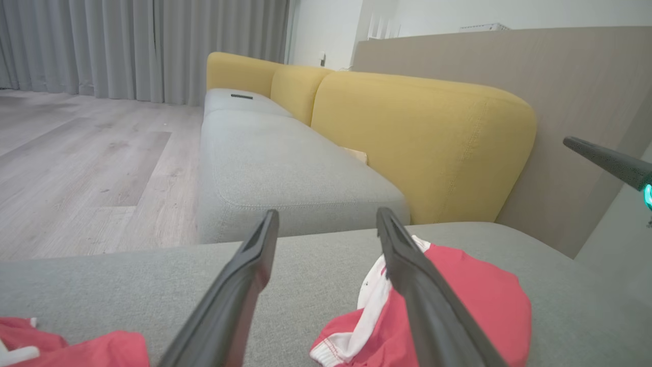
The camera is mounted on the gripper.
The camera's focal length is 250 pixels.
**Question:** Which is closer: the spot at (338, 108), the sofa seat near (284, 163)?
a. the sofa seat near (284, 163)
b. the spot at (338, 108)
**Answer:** a. the sofa seat near (284, 163)

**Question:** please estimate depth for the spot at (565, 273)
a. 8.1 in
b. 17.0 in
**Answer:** b. 17.0 in

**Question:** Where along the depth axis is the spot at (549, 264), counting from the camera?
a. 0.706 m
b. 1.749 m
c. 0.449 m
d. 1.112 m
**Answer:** c. 0.449 m

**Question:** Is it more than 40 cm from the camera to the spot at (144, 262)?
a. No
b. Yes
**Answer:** a. No

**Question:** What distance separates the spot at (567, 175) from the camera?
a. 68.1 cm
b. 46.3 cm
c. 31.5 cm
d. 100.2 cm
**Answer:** a. 68.1 cm

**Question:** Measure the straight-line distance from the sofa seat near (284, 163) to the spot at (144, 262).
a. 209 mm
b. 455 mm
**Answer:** b. 455 mm

